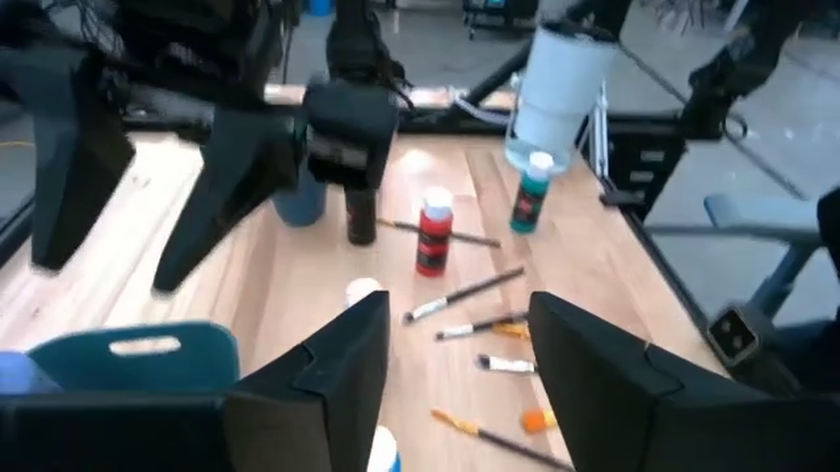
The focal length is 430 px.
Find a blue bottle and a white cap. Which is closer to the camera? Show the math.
Blue bottle: at (534, 184), depth ≈ 48.8 cm
White cap: at (360, 283), depth ≈ 32.5 cm
Comparison: 32.5 < 48.8
Closer to the camera: white cap
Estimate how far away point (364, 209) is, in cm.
46.1
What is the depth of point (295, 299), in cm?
43.3
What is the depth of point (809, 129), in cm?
277.9
